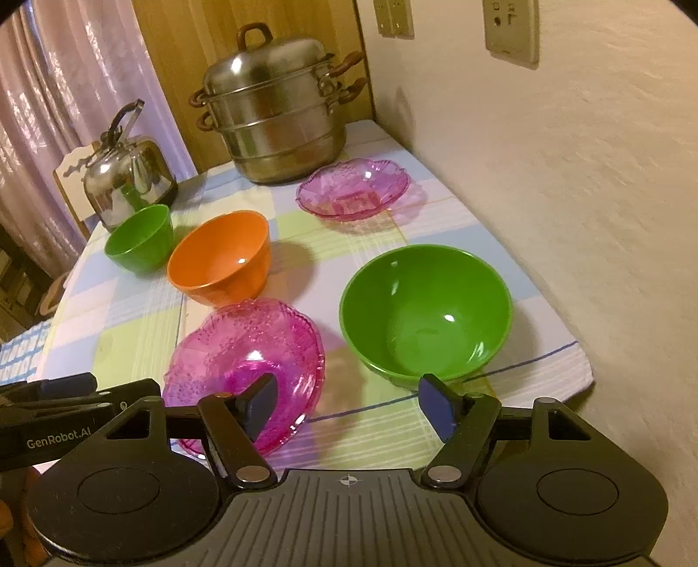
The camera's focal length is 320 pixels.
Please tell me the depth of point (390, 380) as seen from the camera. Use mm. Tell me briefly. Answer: Seen from the camera, point (390, 380) lies at a depth of 248 mm.
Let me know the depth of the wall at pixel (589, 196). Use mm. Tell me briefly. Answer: In this image, the depth of the wall at pixel (589, 196) is roughly 224 mm.
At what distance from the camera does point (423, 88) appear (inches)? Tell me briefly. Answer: Measured from the camera, point (423, 88) is 18.4 in away.
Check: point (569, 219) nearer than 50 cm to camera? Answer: Yes
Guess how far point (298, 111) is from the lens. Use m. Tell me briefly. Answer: Measured from the camera, point (298, 111) is 0.505 m away.
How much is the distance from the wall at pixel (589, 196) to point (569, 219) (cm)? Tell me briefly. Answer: The segment joining the wall at pixel (589, 196) and point (569, 219) has a length of 4.2 cm.
